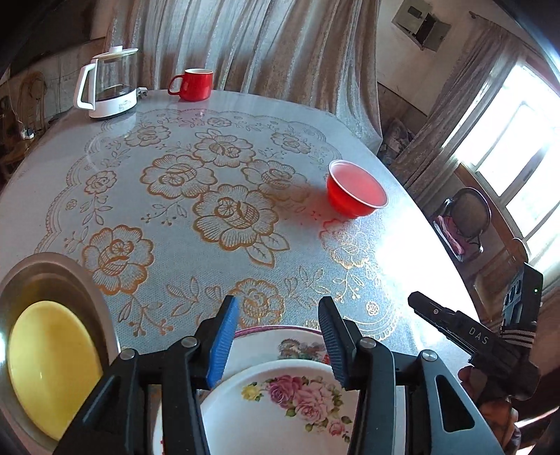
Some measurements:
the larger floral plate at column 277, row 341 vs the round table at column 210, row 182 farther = The round table
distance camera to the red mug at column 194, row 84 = 40.8 centimeters
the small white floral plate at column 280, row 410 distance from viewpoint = 13.7 centimeters
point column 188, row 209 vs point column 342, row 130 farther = Point column 342, row 130
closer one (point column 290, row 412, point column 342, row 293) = Point column 290, row 412
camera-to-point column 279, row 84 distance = 132.4 centimeters
